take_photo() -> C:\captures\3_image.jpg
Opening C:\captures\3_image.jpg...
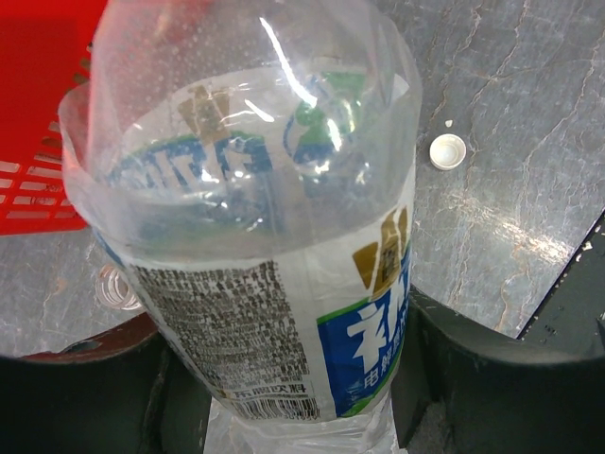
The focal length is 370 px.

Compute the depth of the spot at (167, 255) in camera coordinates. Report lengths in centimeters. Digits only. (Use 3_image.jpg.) 6.0
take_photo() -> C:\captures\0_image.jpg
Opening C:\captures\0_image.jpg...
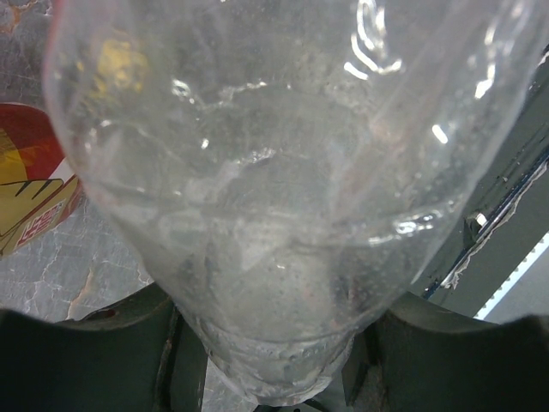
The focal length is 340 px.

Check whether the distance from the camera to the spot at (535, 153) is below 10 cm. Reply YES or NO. NO
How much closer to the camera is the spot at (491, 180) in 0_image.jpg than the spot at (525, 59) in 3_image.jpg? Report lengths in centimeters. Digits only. 6.4
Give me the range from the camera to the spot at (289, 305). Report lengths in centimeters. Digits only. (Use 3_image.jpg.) 6.1
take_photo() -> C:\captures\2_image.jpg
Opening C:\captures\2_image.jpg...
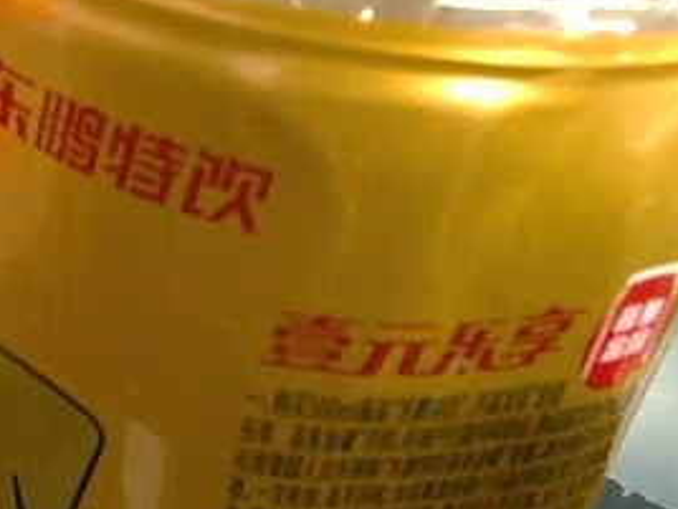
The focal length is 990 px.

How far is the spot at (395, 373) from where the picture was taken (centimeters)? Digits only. 6.4
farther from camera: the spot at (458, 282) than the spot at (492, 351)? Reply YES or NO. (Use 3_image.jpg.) YES
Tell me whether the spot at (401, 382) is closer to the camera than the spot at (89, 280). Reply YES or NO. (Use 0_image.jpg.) YES
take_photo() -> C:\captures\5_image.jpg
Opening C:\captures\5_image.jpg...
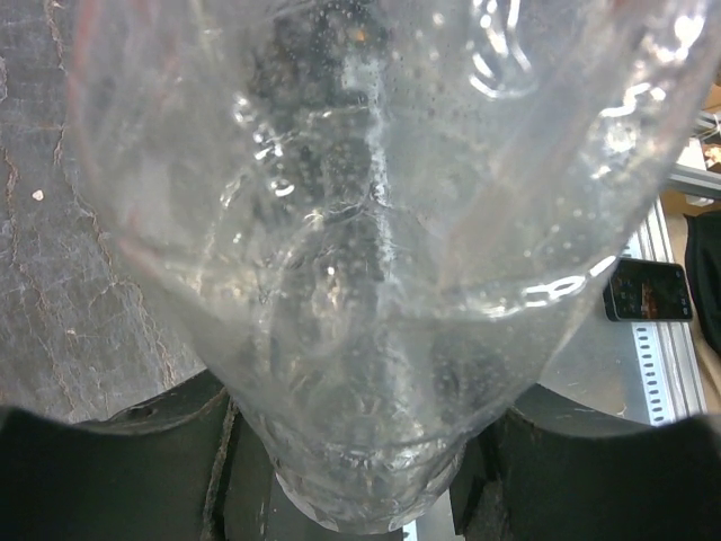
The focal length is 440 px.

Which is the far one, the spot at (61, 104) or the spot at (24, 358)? spot at (61, 104)
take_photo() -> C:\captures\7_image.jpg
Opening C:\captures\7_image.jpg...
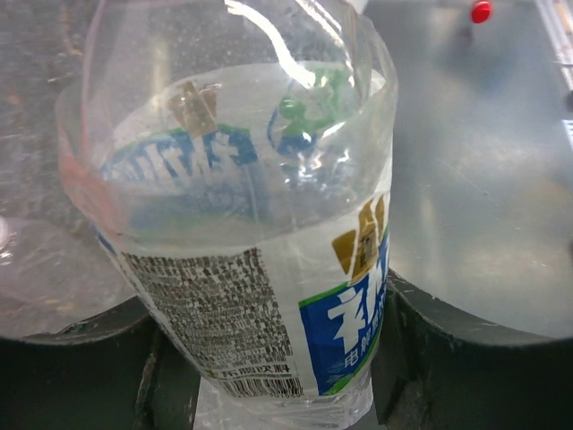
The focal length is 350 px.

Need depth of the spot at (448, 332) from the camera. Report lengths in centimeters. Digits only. 6.8
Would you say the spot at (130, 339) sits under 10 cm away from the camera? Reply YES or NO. YES
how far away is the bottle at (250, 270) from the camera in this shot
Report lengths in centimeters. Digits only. 6.1
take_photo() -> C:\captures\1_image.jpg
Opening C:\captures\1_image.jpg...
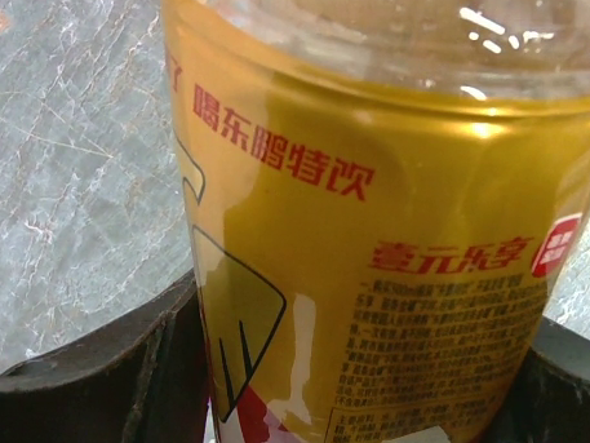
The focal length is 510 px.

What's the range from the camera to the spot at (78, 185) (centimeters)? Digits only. 34.6
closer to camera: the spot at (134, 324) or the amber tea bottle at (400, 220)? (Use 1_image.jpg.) amber tea bottle at (400, 220)
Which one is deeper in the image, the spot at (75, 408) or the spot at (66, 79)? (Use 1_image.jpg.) spot at (66, 79)
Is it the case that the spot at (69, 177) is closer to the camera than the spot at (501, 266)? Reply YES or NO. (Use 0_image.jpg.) YES
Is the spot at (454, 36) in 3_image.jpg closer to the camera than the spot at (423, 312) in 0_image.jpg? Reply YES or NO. NO
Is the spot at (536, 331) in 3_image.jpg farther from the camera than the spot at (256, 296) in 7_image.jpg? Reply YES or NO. YES
